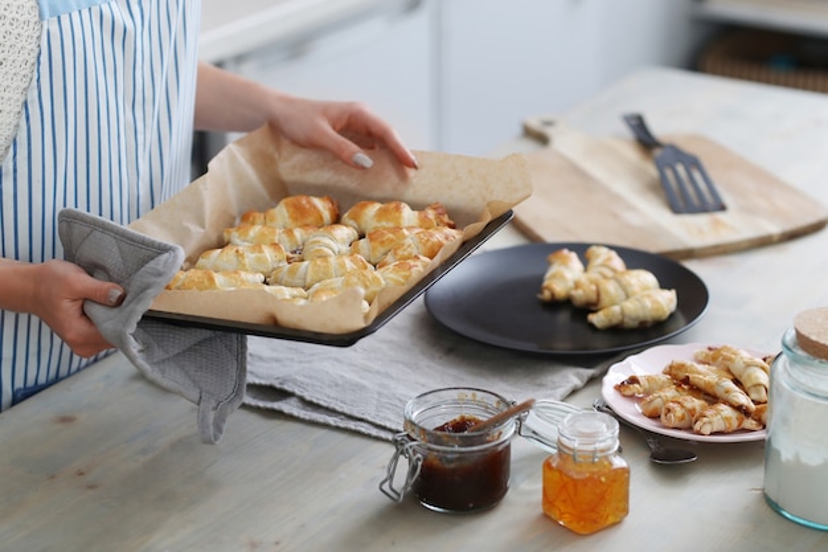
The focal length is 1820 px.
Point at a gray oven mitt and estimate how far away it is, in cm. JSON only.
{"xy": [156, 339], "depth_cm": 151.2}
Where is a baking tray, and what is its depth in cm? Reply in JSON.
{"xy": [348, 335], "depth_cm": 145.4}
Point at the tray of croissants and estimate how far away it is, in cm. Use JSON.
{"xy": [324, 238], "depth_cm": 167.4}
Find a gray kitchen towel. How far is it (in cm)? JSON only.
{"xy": [398, 372], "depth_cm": 169.2}
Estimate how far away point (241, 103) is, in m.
1.888
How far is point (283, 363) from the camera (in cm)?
171.0
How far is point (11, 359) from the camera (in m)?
1.680
